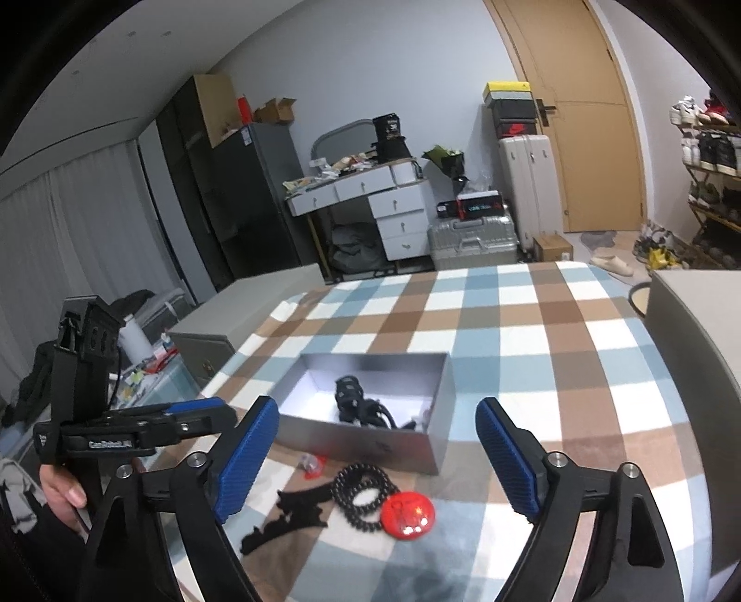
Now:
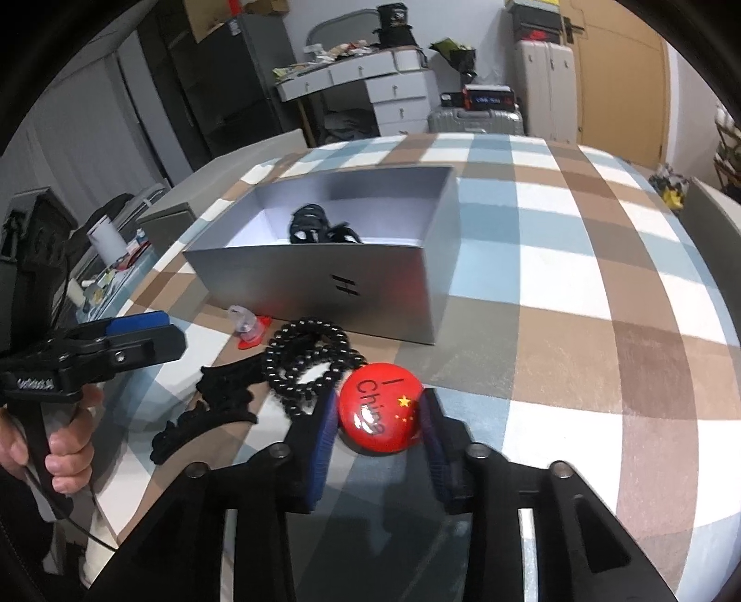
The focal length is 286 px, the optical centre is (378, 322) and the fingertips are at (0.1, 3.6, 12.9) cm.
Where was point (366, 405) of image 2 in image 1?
[398, 515]
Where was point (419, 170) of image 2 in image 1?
[424, 357]
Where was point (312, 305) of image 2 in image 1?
[358, 454]
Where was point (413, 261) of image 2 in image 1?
[424, 441]
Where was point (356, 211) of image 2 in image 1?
[381, 379]
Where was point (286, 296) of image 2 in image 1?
[338, 446]
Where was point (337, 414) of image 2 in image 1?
[380, 520]
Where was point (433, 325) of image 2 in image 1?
[438, 466]
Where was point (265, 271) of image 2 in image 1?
[326, 434]
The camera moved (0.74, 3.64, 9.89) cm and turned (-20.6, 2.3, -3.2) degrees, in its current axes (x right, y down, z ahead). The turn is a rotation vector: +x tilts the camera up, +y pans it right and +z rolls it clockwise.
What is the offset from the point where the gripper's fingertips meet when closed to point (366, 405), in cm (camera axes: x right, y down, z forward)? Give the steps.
In image 1: (398, 515)
Lens distortion: too large to triangulate
Depth by eye ≈ 12.0 cm
Right of the camera = (x − centre x) × depth ÷ focal length = (366 − 378) × 12.0 ÷ 286 = -0.5 cm
Down from the camera = (y − centre y) × depth ÷ focal length = (405 − 322) × 12.0 ÷ 286 = 3.5 cm
From the fingertips = (right, down, depth) − fingertips = (-0.5, 3.5, 12.0) − (0.1, 3.6, 12.9) = (-0.6, -0.1, -0.9) cm
If I closed now, would that point be between the fingertips? yes
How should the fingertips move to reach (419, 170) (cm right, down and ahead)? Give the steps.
In image 1: (424, 357)
Lens distortion: too large to triangulate
Depth by eye ≈ 16.8 cm
Right of the camera ≈ 2.7 cm
Down from the camera ≈ -10.0 cm
From the fingertips = (right, down, depth) − fingertips = (2.7, -10.0, 16.8) − (0.1, 3.6, 12.9) = (2.6, -13.6, 3.9) cm
If I closed now, would that point be between the fingertips? no
